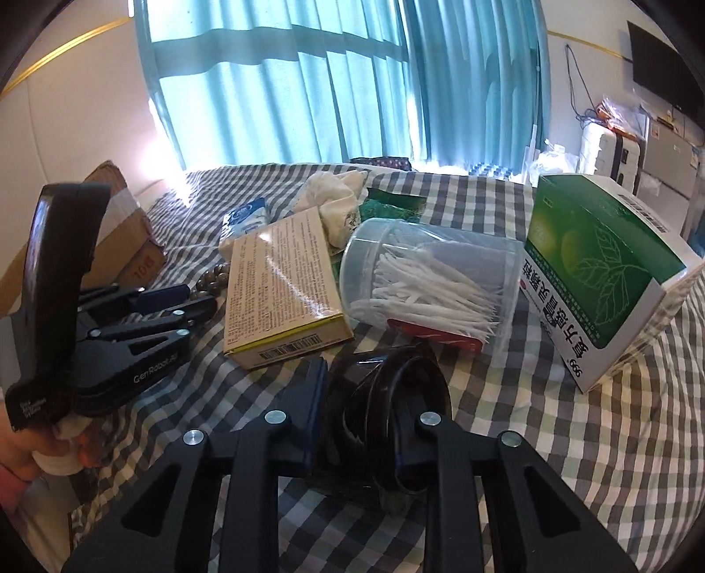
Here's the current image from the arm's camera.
Operator: Find the distance between the black tape roll at [392, 397] and the camera.
Robot: 87 millimetres.
Operator: From where this photo was taken, how far away is point [180, 397]?
Robot: 150 millimetres.
Operator: Depth estimate for point [474, 206], please.
Robot: 213 millimetres.
Operator: What's the distance to point [308, 235] from the camera position?
Robot: 175 millimetres.
Operator: How far does point [205, 296] lie from the point of view of this shot?
Robot: 188 millimetres.
Operator: Can you estimate how far the black tape roll at [392, 397] is from point [474, 206]?
Robot: 193 millimetres.
Operator: Range to point [567, 312]?
Robot: 103 millimetres.
Operator: For this image, determine the depth of point [383, 282].
Robot: 131 millimetres.
